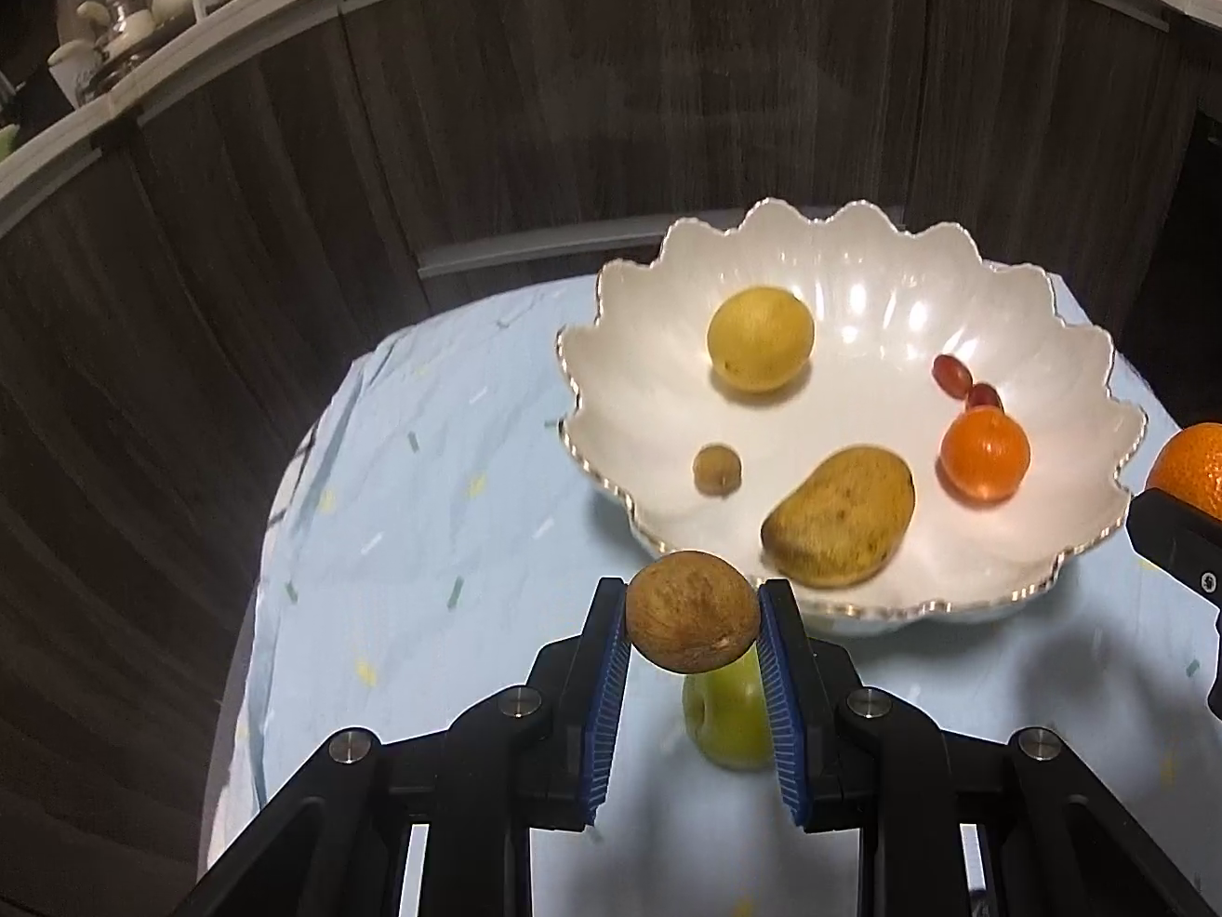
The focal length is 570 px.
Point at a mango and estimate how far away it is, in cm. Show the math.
Position in the image: (840, 517)
Opposite edges: (805, 479), (887, 564)
Span in the image = √((887 - 805)² + (564 - 479)²) = 118 px
True span ≈ 4.8 cm
Distance from the camera = focal length × true span / span in the image = 570 × 4.8 / 118 = 23.2 cm
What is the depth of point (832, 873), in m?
0.160
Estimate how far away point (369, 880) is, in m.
0.044
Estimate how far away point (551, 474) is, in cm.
29.1
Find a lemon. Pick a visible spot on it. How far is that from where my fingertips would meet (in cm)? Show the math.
Where the fingertips would meet: pixel (691, 600), depth ≈ 13.1 cm
Lemon: pixel (759, 338), depth ≈ 28.0 cm
Ahead = object depth - fingertip depth = 28.0 - 13.1 = 14.9 cm
Right of the fingertips ≈ 3.3 cm
Down from the fingertips ≈ -9.1 cm
Total distance = √(ahead² + right² + down²) = √(14.9² + 3.3² + (-9.1)²) = 17.8 cm
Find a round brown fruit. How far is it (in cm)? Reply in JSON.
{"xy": [691, 610], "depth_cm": 10.6}
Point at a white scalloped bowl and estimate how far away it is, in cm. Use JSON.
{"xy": [1054, 376], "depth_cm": 27.1}
